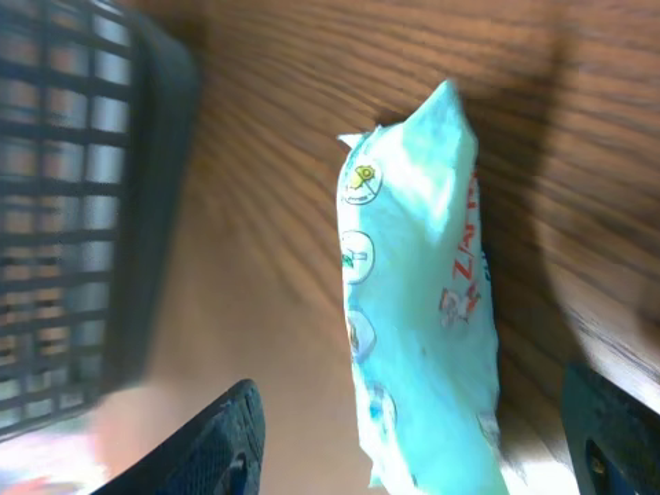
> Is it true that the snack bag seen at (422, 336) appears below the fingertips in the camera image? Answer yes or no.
No
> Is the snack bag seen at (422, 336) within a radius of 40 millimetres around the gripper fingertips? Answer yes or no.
Yes
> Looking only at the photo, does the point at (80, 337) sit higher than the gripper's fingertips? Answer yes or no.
Yes
